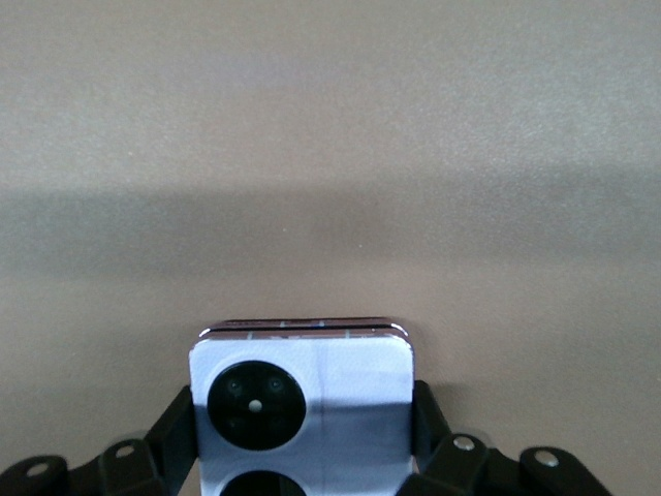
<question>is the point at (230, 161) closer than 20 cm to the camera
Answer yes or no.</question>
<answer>Yes.</answer>
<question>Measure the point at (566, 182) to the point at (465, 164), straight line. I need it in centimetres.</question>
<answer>3.4 cm.</answer>
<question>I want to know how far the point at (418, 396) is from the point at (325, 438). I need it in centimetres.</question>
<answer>3.4 cm.</answer>
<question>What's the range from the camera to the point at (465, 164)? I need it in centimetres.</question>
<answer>13.1 cm.</answer>
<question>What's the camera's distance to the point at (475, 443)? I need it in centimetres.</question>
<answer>10.6 cm.</answer>
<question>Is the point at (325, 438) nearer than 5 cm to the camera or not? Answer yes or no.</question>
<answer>No.</answer>
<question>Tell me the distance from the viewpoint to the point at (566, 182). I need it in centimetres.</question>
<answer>13.1 cm.</answer>
